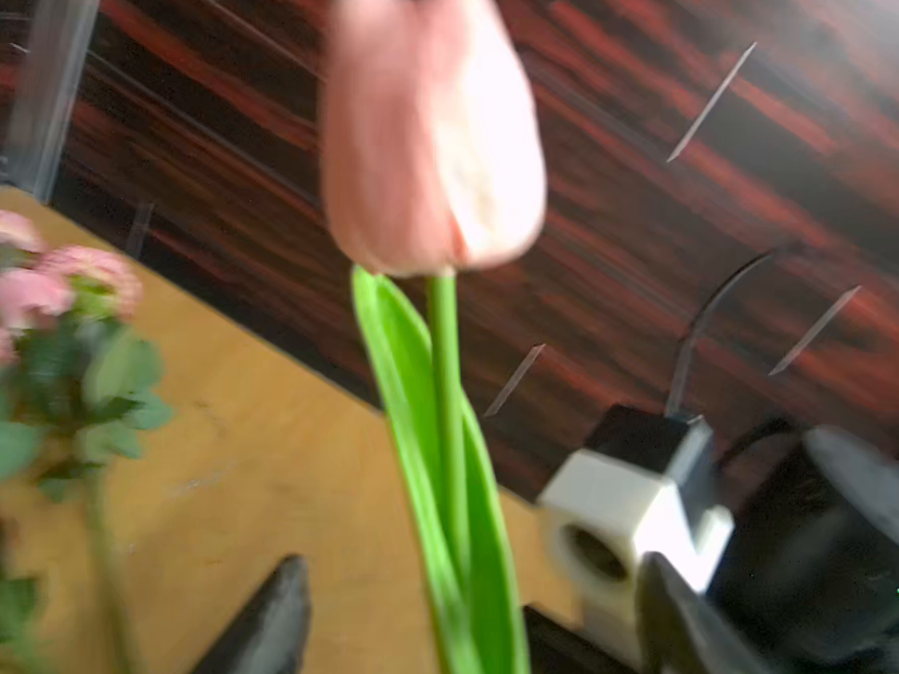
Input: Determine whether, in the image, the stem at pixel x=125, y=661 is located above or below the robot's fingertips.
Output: below
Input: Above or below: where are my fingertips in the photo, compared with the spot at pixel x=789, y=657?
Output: above
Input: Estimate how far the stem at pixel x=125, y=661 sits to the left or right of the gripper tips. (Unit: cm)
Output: left 19.2 cm
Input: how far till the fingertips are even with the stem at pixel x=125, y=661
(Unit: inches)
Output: 4.6 in
